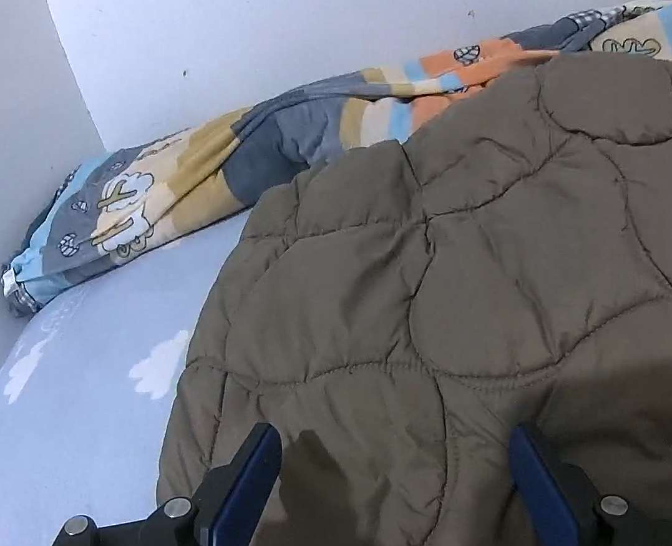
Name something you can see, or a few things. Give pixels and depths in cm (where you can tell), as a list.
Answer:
- bed (62, 409)
- quilted jacket (523, 309): 11.7 cm
- rumpled patchwork blanket (199, 190): 53.8 cm

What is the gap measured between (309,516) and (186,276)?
0.41 m

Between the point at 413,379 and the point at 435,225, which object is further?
the point at 435,225

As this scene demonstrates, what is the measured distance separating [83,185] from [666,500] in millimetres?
943

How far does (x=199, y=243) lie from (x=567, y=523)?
0.55 m

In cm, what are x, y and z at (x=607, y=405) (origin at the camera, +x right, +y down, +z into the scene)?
(7.6, 3.6, 8.3)

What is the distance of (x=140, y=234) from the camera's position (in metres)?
0.57

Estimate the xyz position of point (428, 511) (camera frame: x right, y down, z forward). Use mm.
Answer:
(25, 68, 93)

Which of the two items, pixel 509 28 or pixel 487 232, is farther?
pixel 509 28

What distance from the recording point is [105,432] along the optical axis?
0.942ft

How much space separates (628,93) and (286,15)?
0.88 metres

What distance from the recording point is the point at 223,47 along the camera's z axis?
83.9 cm

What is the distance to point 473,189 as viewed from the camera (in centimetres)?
16.8

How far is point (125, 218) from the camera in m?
0.57

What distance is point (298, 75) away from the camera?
875 mm

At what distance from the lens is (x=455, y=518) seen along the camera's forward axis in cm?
8.7

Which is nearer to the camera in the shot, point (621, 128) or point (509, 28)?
point (621, 128)

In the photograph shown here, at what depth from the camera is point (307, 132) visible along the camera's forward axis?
1.657 ft
